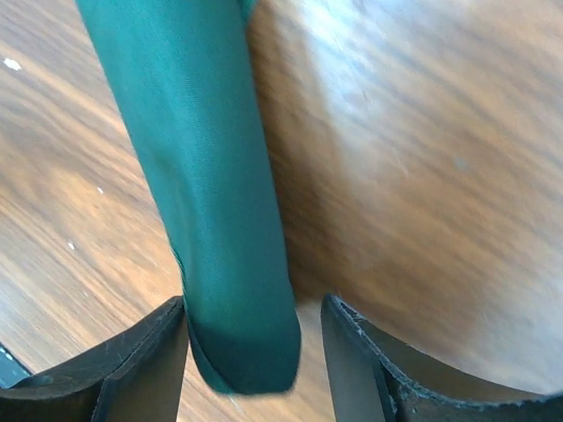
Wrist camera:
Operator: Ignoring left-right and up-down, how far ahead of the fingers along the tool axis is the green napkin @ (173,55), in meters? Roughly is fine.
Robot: About 0.03 m.
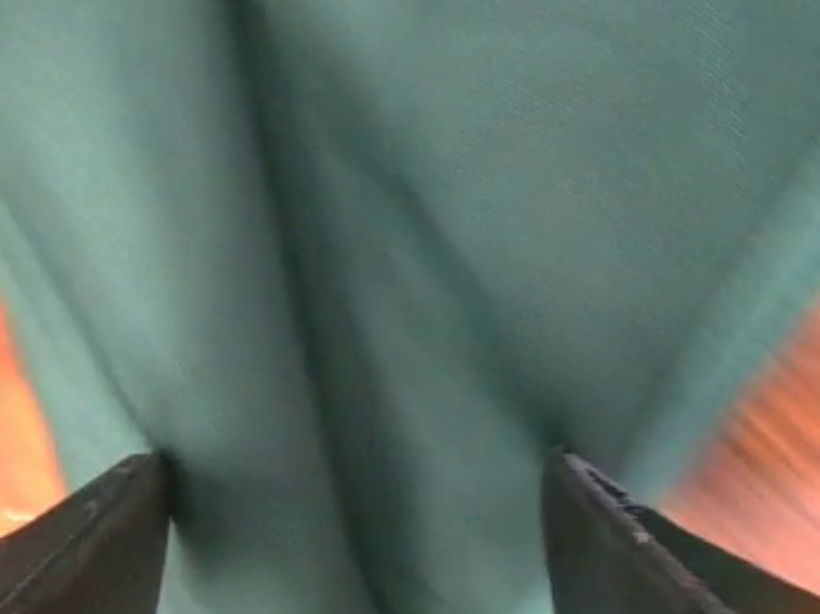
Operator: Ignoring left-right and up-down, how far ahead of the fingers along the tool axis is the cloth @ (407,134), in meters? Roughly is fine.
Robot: About 0.03 m.
